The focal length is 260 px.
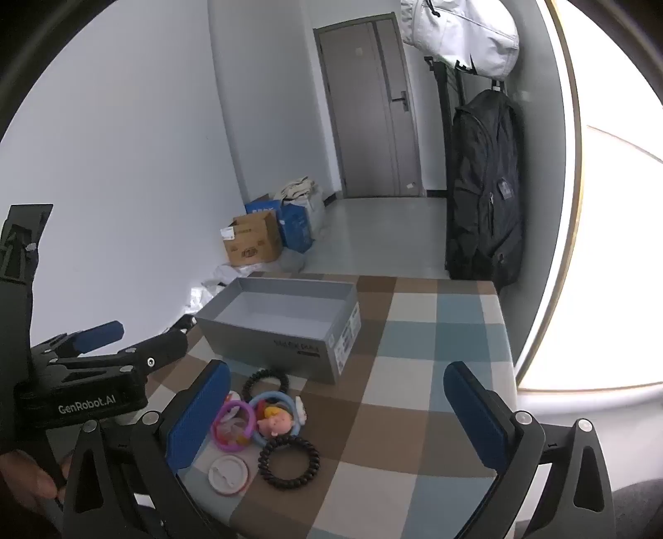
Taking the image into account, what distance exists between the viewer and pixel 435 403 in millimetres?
205

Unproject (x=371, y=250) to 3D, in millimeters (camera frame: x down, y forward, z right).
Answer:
(-224, 1475, 196)

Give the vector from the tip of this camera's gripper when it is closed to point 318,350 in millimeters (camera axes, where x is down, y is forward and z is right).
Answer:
(19, 94, -18)

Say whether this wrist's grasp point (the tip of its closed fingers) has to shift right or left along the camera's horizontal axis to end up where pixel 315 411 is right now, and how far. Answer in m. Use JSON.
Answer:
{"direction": "left", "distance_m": 0.023}

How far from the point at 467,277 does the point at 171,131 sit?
51.82 inches

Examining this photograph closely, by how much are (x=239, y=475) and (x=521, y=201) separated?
23.03 inches

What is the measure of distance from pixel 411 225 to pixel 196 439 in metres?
1.843

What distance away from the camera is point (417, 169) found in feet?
7.188

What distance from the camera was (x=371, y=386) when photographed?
9.37 inches

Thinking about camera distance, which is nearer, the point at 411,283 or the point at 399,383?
the point at 399,383

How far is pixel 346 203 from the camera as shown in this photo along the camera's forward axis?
2.431 meters

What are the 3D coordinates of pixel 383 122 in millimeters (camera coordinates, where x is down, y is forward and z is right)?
(-1578, 2042, 434)

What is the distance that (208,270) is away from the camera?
1.188 meters

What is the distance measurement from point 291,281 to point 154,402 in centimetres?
24.3

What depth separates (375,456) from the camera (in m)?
0.173

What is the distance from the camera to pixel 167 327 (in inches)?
38.42

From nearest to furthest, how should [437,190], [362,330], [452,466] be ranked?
[452,466]
[362,330]
[437,190]

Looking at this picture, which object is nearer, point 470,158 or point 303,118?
point 470,158

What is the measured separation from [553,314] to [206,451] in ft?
1.741

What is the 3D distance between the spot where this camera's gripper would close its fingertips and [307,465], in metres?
0.120

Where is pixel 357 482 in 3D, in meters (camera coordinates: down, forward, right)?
(0.149, 0.155, 0.015)

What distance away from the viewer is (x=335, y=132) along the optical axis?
223.7 cm

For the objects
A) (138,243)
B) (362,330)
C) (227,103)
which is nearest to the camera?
(362,330)

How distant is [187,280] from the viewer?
1071 mm

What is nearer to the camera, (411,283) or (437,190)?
(411,283)

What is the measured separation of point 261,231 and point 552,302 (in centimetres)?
115.5

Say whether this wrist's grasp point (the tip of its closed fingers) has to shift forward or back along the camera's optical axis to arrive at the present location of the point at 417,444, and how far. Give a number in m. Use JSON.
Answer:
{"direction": "forward", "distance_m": 0.045}
